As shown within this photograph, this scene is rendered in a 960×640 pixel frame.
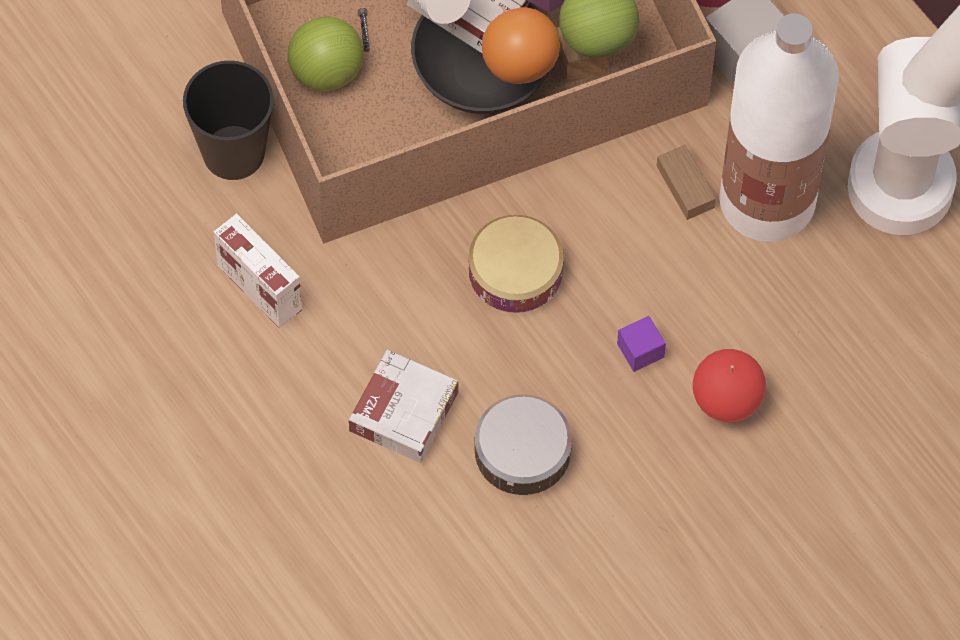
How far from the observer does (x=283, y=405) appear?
11.492 ft

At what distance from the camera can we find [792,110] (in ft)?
11.024

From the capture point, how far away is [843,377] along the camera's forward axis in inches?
138.50

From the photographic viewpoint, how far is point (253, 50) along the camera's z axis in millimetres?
3566

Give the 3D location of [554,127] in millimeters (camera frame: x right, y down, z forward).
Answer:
(67, -173, 3550)

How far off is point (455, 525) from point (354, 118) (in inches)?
16.25

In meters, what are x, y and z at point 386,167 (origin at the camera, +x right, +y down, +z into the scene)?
(-0.083, -0.135, 3.489)

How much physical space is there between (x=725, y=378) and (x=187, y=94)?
21.39 inches

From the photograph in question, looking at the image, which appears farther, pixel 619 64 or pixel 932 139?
pixel 619 64

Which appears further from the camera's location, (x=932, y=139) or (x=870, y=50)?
(x=870, y=50)

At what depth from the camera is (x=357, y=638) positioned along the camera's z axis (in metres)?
3.409

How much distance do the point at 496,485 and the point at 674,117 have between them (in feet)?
1.334

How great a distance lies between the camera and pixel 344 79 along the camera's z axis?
3600mm

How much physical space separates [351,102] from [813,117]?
0.479 metres

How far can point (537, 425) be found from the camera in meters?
3.458

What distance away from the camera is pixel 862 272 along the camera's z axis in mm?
3563
